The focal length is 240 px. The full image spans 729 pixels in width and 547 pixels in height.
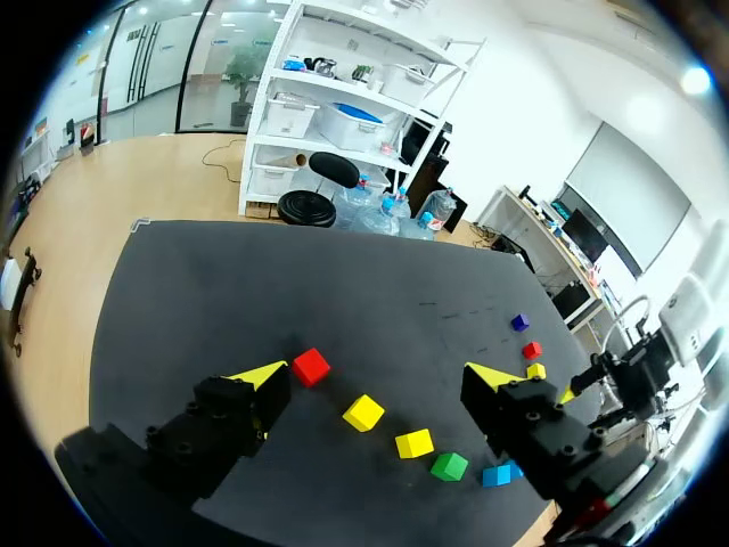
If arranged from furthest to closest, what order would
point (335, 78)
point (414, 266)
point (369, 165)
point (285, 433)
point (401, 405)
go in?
1. point (369, 165)
2. point (335, 78)
3. point (414, 266)
4. point (401, 405)
5. point (285, 433)

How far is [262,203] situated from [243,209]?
0.525ft

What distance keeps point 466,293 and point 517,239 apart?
316.6 cm

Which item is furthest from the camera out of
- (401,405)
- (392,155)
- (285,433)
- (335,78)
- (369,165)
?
(369,165)

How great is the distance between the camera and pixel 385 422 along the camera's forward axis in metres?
0.26

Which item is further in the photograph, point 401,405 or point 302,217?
point 302,217

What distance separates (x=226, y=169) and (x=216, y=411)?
2.36m

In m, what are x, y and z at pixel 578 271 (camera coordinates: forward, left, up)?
(1.698, -1.953, 0.062)

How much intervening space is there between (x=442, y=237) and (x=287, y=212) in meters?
1.64

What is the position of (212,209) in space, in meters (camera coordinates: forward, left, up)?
(1.376, 1.166, 0.495)

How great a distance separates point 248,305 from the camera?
284 mm

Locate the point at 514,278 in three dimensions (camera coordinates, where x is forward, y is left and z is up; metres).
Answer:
(0.685, -0.450, -0.001)

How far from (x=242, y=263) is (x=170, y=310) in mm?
133

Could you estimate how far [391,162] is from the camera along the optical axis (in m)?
1.52

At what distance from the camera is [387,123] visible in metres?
1.69

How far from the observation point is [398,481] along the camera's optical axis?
0.20 metres

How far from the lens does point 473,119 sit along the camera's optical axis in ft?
5.79

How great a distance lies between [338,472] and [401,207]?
148.7 centimetres

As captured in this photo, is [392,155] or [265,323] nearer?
[265,323]

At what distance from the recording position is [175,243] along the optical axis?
283mm

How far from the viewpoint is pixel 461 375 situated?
1.145 feet

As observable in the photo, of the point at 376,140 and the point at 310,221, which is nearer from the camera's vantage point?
the point at 310,221

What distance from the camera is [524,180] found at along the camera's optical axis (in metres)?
2.40
